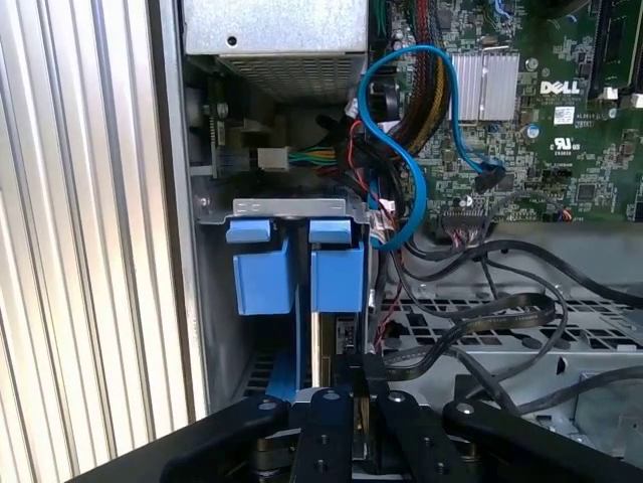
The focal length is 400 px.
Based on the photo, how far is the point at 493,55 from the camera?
0.257 metres

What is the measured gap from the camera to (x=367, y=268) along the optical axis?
0.161 metres

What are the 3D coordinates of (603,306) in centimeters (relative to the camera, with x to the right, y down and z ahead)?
(20.7, 4.4, 29.0)

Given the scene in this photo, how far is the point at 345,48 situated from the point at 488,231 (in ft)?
0.691

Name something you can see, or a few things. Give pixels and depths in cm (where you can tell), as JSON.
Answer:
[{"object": "disk", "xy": [324, 342], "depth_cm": 17.4}, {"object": "blue cable", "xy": [402, 151]}]

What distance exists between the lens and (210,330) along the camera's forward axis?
0.181 meters

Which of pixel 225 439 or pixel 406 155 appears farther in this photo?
pixel 406 155

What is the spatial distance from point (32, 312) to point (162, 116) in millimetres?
210

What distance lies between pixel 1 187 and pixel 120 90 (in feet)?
0.429

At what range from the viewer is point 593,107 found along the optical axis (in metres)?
0.268

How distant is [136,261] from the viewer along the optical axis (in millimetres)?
332

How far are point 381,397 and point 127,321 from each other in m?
0.298

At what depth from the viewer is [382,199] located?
9.43 inches

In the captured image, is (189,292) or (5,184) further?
(5,184)

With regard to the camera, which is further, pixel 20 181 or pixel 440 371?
pixel 20 181

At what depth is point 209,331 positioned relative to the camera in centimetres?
18.0

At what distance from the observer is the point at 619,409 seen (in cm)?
19.4

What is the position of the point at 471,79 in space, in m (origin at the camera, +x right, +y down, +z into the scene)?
(0.099, -0.110, 0.261)
